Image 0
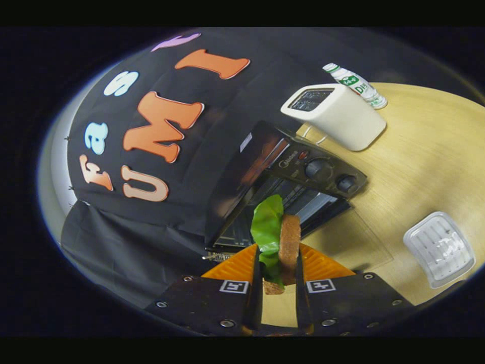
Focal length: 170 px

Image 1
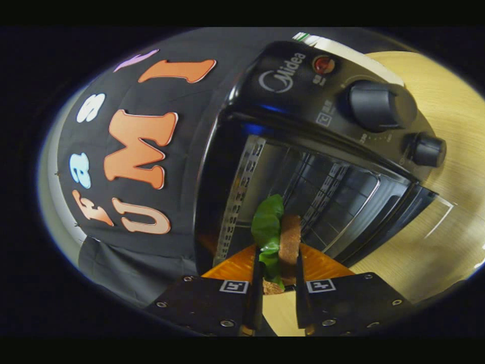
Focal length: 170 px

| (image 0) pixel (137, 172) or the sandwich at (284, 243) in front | sandwich at (284, 243) |
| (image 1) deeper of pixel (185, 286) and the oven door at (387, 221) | oven door at (387, 221) |
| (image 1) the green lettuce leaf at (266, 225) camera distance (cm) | 12.4 |
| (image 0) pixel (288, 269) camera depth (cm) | 10.5 |
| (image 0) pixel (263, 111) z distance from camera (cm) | 59.4 |
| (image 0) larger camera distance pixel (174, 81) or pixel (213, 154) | pixel (213, 154) |
